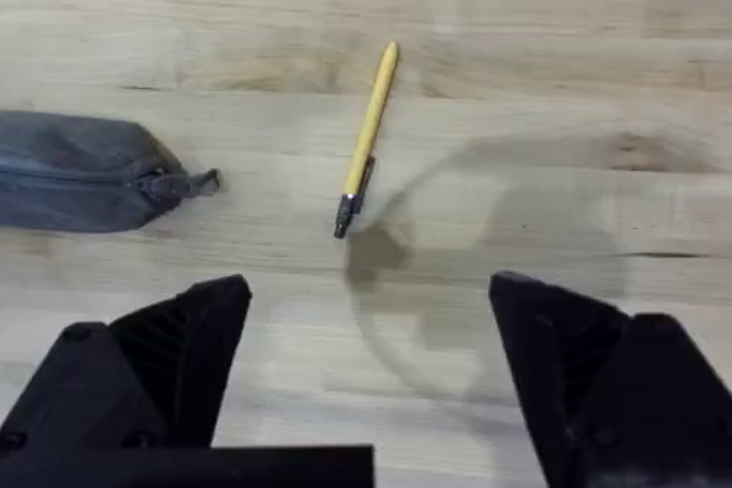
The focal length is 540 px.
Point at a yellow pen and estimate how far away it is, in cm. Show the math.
Pixel: (370, 140)
Edges: (341, 237), (396, 43)
Size in the image = sqrt((396 - 341)**2 + (237 - 43)**2) = 202 px
Physical size ~ 14.5 cm
Depth = focal length * physical size / size in the image = 540 * 14.5 / 202 = 38.8 cm
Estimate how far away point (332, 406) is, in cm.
41.5
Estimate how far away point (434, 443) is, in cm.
40.8
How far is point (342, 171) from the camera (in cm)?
39.8
